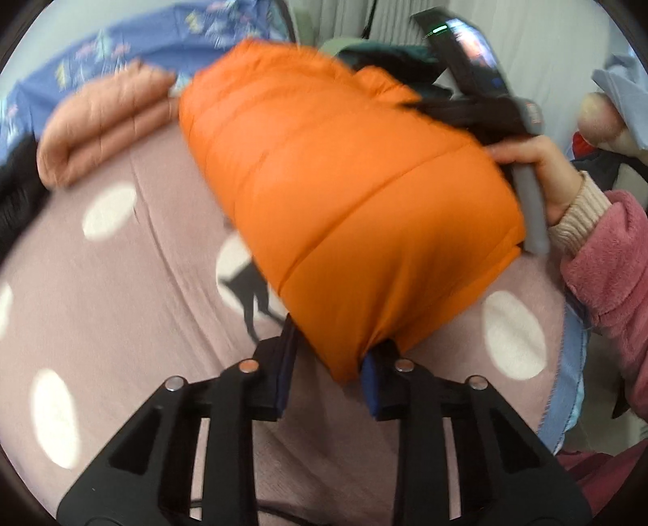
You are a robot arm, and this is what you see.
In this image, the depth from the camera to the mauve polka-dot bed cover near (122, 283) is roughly 4 inches.
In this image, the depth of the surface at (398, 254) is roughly 3 inches.
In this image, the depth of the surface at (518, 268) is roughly 7 inches.
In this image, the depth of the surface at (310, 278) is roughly 4 inches.
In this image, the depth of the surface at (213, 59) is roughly 27 inches.
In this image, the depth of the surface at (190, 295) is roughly 5 inches.
